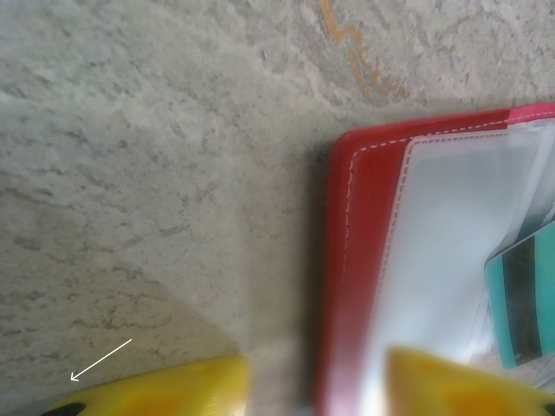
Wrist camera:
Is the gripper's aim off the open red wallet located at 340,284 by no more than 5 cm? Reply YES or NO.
YES.
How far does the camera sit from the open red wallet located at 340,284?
9 cm.
